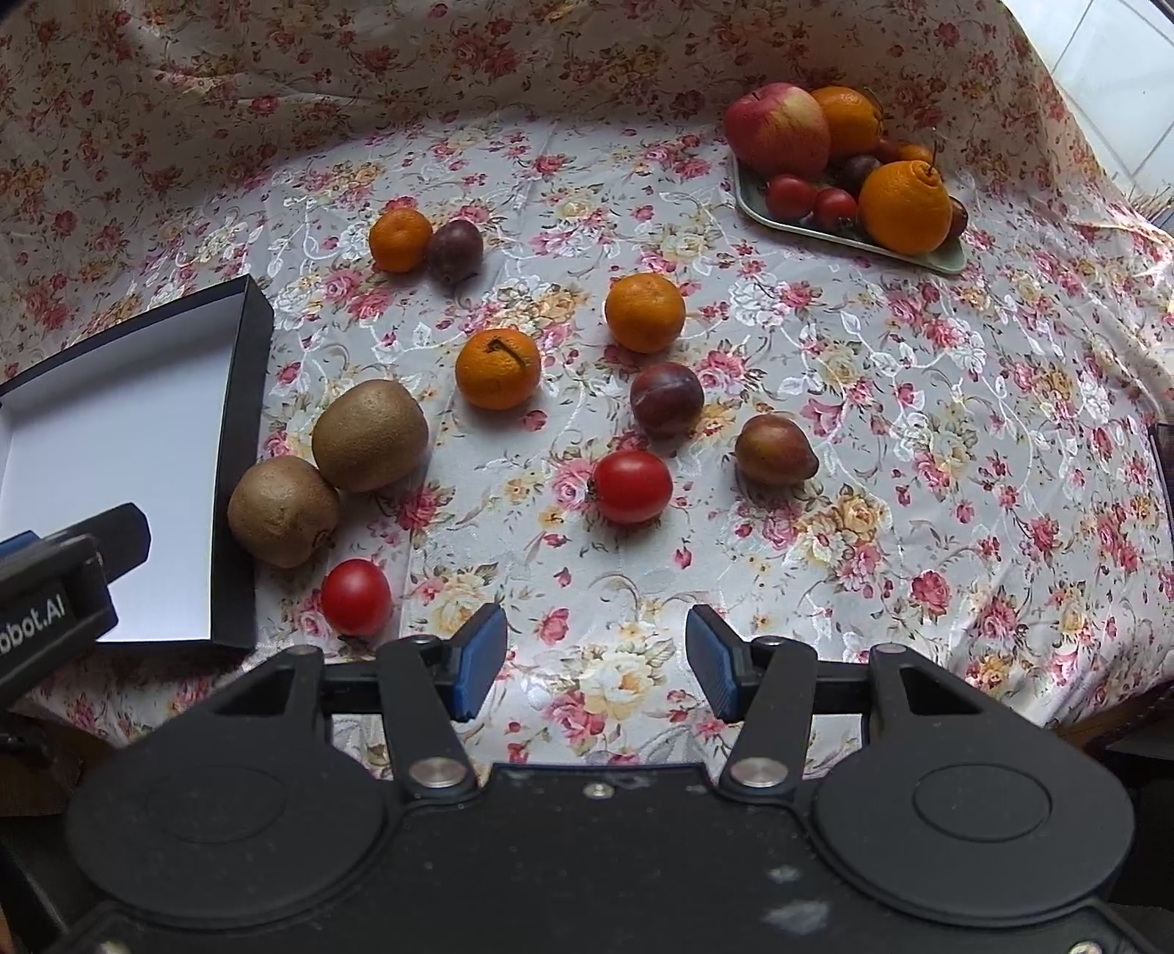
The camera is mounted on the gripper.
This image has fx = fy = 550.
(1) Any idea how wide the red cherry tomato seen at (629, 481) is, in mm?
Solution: 34 millimeters wide.
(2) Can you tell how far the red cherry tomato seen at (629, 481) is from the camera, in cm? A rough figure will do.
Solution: Roughly 24 centimeters from the viewpoint.
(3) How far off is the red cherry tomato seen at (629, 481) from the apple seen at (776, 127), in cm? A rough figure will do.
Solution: About 25 centimeters.
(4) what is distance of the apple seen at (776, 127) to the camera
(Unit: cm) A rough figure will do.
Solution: I'd say 28 centimeters.
